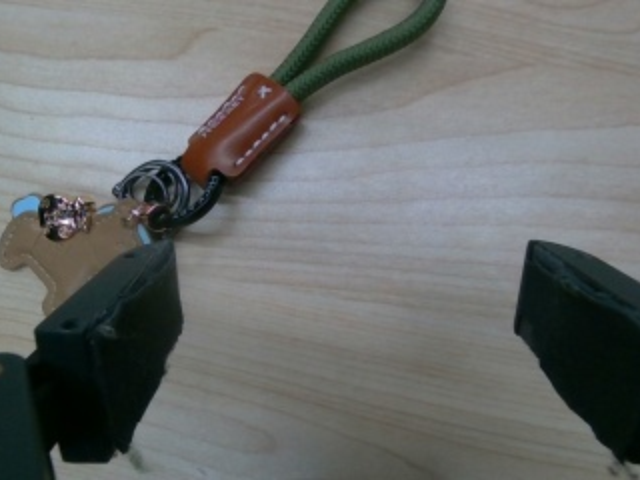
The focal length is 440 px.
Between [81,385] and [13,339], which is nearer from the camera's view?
[81,385]

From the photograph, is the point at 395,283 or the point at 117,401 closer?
the point at 117,401

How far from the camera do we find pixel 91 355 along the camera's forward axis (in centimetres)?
6.3

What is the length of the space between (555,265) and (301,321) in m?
0.077

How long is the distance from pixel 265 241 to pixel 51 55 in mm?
104

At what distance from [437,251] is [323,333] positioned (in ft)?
0.145

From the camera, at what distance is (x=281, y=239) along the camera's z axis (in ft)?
0.461

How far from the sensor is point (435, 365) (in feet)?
0.437

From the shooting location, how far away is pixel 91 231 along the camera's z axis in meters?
0.137

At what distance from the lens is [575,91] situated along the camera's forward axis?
14.2 centimetres

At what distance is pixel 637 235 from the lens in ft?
0.444

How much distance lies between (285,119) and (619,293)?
0.098 m

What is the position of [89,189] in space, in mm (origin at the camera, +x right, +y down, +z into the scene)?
(-79, -17, 146)

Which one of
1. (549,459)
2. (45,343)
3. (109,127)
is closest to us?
(45,343)

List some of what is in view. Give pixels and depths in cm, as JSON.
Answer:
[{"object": "small tan leather animal charm", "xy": [63, 249], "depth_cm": 13.8}]

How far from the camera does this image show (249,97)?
5.32 inches

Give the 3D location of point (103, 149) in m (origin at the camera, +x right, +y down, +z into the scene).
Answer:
(-0.075, -0.031, 0.148)

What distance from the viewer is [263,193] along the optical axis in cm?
14.3
